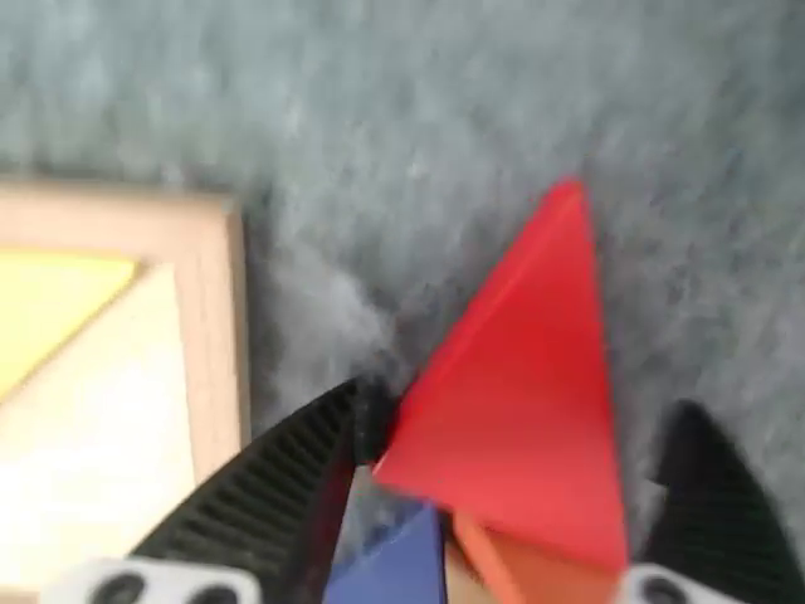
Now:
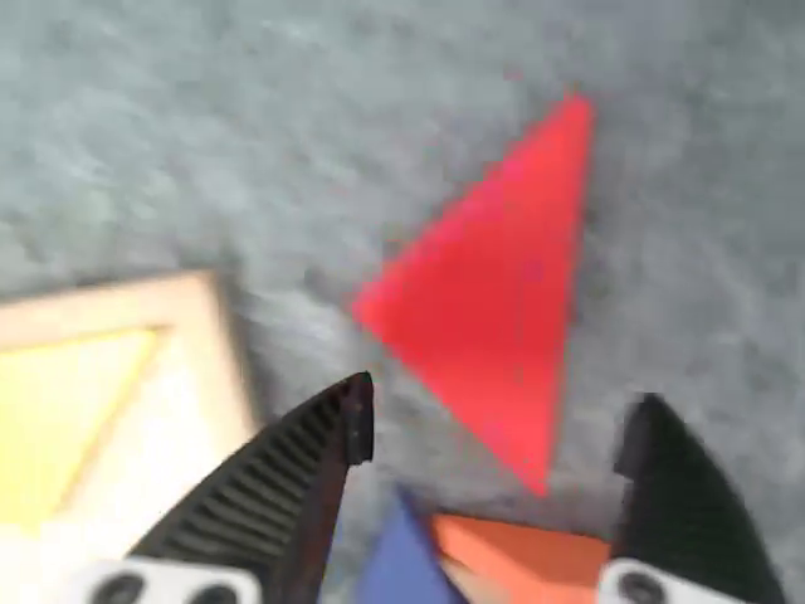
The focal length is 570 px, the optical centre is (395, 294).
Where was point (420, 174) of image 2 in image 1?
[547, 156]
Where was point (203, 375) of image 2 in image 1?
[193, 337]
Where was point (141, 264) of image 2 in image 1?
[135, 168]
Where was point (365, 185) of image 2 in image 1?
[470, 150]
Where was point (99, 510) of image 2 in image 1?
[23, 443]
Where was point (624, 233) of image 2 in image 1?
[761, 298]
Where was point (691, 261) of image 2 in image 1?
out of view
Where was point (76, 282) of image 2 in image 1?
[36, 166]
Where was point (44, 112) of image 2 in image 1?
out of view
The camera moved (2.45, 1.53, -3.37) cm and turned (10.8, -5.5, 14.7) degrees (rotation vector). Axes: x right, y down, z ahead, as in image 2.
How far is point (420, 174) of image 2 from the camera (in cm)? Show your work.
In image 1: (547, 156)
Lens distortion: small
With the camera's turn undone = (547, 156) rotated by (-10.8, 5.5, -14.7) degrees = (574, 222)
Parallax in x = 574 - 420 = 154 px
Pixels from centre = 574 - 395 = 179 px
Depth = (focal length · move right - pixels from centre · move ahead) / parallax = (570 · 2.45 - 179 · (-3.37)) / 154 = (1396.5 - (-603.23)) / 154 = 1999.73 / 154 = 13.0 cm
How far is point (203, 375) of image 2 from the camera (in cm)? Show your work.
In image 1: (193, 337)
Lens distortion: small
With the camera's turn undone = (193, 337) rotated by (-10.8, 5.5, -14.7) degrees = (277, 488)
Parallax in y = 488 - 375 = 113 px
Pixels from centre = 488 - 294 = 194 px
Depth = (focal length · move down - pixels from centre · move ahead) / parallax = (570 · 1.53 - 194 · (-3.37)) / 113 = (872.1 - (-653.78)) / 113 = 1525.88 / 113 = 13.5 cm
